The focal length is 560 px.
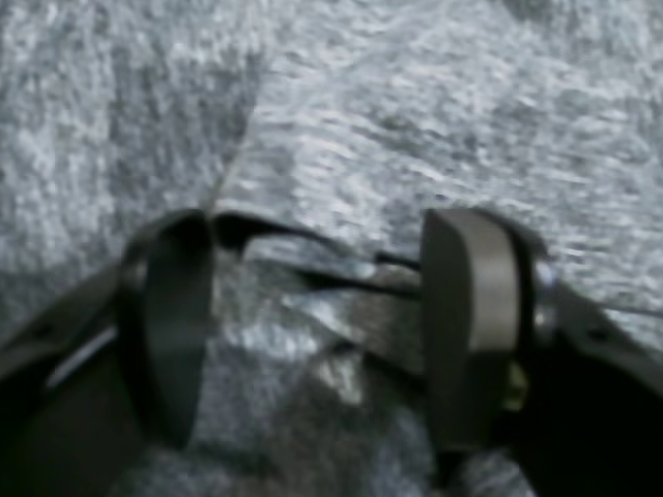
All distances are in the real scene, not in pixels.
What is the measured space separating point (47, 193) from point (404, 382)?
0.094 m

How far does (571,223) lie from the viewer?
0.410ft

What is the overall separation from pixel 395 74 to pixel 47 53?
8.3 centimetres

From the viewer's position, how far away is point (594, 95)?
0.441 feet

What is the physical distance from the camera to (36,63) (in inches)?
5.35

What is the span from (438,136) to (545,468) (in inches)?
2.72

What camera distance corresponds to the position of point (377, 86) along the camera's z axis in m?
0.121

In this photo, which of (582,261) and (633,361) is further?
(582,261)

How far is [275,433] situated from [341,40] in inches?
3.69

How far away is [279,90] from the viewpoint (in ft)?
0.403

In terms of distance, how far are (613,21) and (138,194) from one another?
0.128m

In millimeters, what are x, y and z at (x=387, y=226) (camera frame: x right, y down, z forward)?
(12, -4, 116)

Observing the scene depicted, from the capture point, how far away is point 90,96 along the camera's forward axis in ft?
0.442

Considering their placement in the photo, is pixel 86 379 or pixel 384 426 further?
pixel 384 426

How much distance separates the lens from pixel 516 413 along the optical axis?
0.087 m

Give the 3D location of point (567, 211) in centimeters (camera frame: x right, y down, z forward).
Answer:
(5.2, -0.8, 12.6)

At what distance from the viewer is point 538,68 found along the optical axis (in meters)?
0.132

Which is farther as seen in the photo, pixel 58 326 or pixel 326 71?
pixel 326 71

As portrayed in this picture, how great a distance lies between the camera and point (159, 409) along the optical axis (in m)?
0.090

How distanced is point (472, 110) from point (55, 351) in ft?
0.309

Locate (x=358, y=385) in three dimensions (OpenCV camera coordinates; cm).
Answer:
(0.7, 3.3, 13.2)
